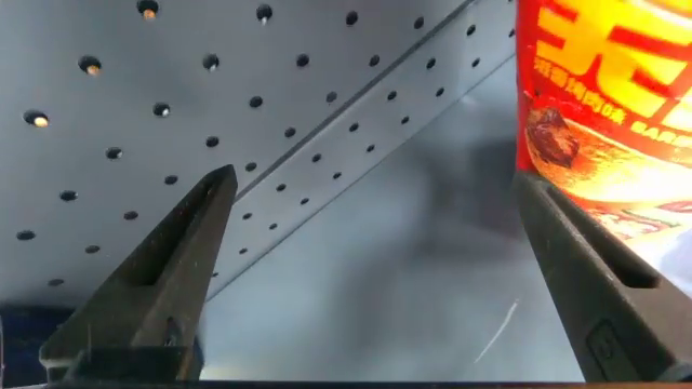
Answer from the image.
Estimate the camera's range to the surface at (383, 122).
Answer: 190 millimetres
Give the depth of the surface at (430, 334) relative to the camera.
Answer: 166 millimetres
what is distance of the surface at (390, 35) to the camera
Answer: 153 millimetres
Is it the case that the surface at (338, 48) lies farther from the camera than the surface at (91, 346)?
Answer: yes
